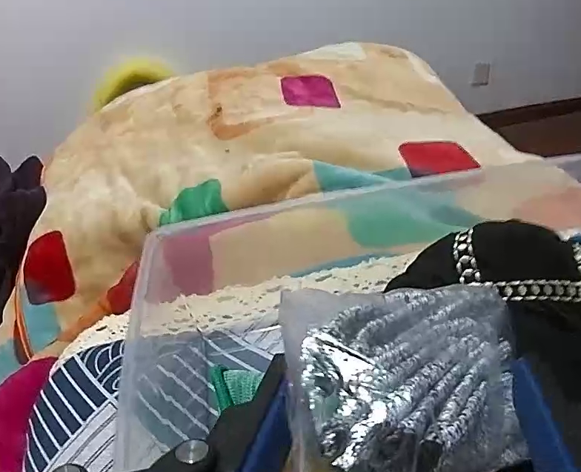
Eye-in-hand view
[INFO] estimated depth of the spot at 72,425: 0.210 metres
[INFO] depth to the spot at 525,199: 0.220 metres
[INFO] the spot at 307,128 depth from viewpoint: 0.571 metres
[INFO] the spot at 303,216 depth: 0.215 metres
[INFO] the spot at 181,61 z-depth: 1.319 metres
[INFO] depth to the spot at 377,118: 0.611 metres
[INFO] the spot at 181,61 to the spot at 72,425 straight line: 1.296 metres
